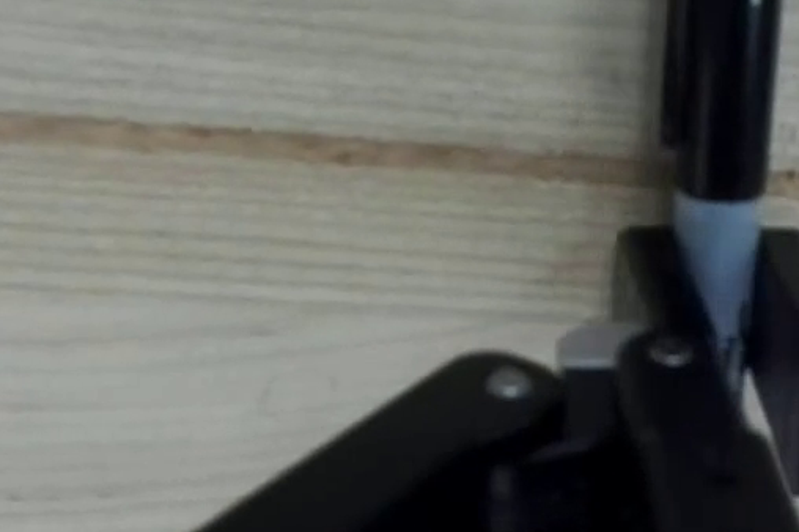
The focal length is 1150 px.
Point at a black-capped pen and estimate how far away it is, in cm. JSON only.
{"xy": [732, 14], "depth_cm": 14.8}
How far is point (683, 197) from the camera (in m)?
0.16
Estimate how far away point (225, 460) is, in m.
0.17
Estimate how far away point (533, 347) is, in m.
0.18
